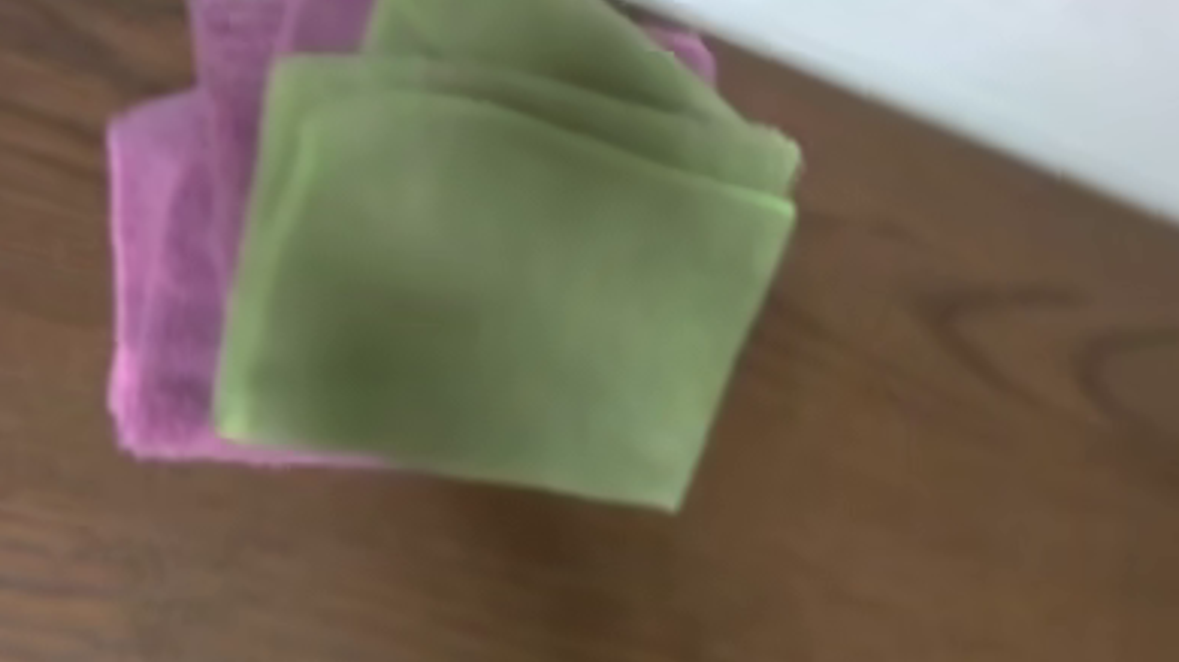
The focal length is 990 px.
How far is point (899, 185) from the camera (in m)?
0.49
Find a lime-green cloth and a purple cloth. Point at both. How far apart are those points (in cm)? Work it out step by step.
Lime-green cloth: at (524, 210), depth ≈ 28.2 cm
Purple cloth: at (179, 134), depth ≈ 31.3 cm
Gap across the image ≈ 12.0 cm
Depth gap = 31.3 − 28.2 = 3.1 cm
Distance = √(gap across the image² + depth gap²) = √(12.0² + 3.1²) = 12.4 cm
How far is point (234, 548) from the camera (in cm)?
34.0
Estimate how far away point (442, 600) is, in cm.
36.3
